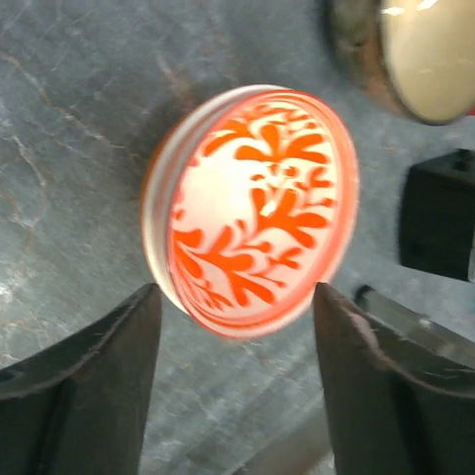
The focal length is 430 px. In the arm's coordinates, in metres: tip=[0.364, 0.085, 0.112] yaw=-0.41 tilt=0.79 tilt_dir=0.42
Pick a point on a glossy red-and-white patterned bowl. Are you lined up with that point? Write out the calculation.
Glossy red-and-white patterned bowl: pixel (250, 190)
Spot straight below the gripper: (178, 255)
Gap right in the picture ≈ 0.063 m
Gap up in the picture ≈ 0.014 m
Picture right, in the arm's axes = (cos(yaw), sin(yaw)) = (cos(-0.41), sin(-0.41)) = (0.917, -0.399)
Picture up, in the arm's axes = (-sin(yaw), cos(yaw)) = (0.399, 0.917)
Move = gap right · picture right + gap up · picture up = 0.063 · (0.917, -0.399) + 0.014 · (0.399, 0.917) = (0.063, -0.012) m
Target = tip + move = (0.364, 0.085) + (0.063, -0.012) = (0.427, 0.073) m
Length of the move = √(0.063² + (-0.012)²) = 0.064 m
Lined up (within 0.02 m)? 0.064 ≥ 0.02, so no
